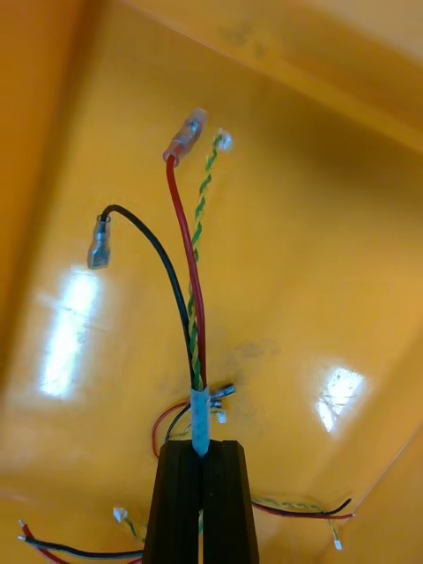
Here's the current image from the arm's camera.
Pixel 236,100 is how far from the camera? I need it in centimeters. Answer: 15.9cm.
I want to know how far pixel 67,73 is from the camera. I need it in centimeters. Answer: 15.3cm.
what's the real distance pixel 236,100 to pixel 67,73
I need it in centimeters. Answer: 7.7cm.
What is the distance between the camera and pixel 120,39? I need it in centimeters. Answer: 15.1cm.
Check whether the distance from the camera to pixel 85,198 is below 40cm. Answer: Yes.
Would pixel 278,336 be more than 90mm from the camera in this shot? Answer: Yes.
